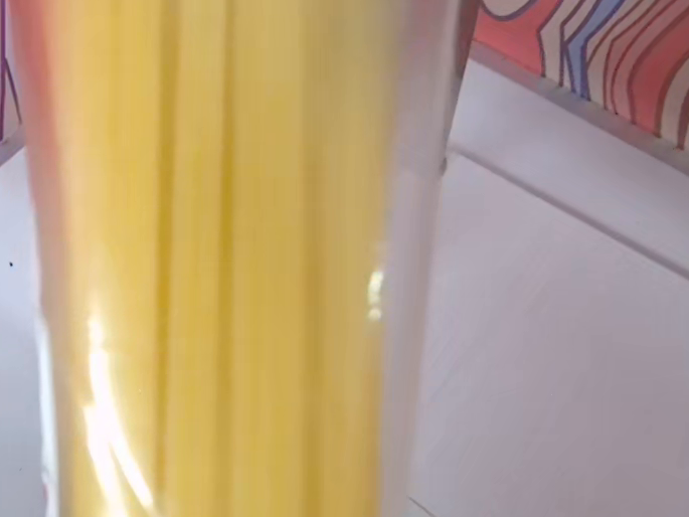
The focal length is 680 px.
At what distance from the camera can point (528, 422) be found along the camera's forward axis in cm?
37.8

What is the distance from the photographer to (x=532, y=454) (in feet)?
1.212

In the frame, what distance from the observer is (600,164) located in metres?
0.576

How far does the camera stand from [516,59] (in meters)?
0.641

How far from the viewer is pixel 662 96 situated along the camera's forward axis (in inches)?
23.31

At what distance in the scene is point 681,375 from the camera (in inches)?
15.90

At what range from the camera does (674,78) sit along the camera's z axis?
58.0 cm

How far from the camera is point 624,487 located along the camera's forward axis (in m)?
0.367
